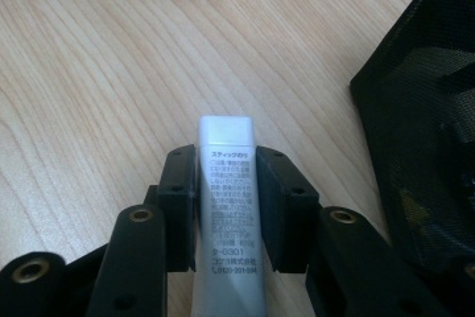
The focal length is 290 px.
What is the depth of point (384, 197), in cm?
11.1
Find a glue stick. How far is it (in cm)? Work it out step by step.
Position in the image: (227, 218)
Endpoints: (201, 216), (259, 216)
Apparent size = 259 - 201 = 58 px
Actual size ~ 1.8 cm
Distance from the camera = focal length * actual size / apparent size = 290 * 1.8 / 58 = 9.0 cm
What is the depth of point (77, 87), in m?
0.125
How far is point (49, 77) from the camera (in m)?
0.126
